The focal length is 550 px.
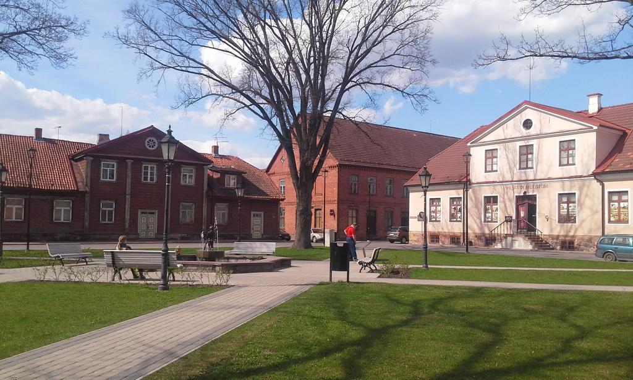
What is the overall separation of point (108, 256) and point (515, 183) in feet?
98.1

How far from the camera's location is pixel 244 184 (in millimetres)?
50688

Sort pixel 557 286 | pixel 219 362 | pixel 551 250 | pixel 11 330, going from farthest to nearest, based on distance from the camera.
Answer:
pixel 551 250 > pixel 557 286 > pixel 11 330 > pixel 219 362

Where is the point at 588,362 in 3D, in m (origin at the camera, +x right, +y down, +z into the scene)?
(3.24, 2.05, 6.60)

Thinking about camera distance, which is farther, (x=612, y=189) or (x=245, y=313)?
(x=612, y=189)

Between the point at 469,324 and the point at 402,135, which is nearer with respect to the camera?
the point at 469,324

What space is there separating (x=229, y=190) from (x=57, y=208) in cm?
1438

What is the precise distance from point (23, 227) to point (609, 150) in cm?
3944

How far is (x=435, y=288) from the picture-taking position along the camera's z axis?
13.9 meters

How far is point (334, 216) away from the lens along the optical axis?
171 feet

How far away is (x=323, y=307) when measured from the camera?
1045 centimetres

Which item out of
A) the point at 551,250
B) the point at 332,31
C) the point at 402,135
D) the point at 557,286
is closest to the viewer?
the point at 557,286

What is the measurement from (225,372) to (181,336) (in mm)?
2072

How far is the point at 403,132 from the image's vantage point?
204 ft

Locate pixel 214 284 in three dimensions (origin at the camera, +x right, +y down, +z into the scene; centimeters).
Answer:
(-259, 240, 1412)

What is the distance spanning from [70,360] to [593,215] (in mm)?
32810

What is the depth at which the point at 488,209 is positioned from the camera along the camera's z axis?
3956 centimetres

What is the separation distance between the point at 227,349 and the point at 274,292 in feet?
19.7

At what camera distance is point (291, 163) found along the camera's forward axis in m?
29.5

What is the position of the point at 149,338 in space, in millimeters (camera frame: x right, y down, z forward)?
(-2302, 2054, 7652)

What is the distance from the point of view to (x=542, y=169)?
36344 mm

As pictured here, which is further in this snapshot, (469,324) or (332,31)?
(332,31)

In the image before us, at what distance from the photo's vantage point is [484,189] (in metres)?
39.9
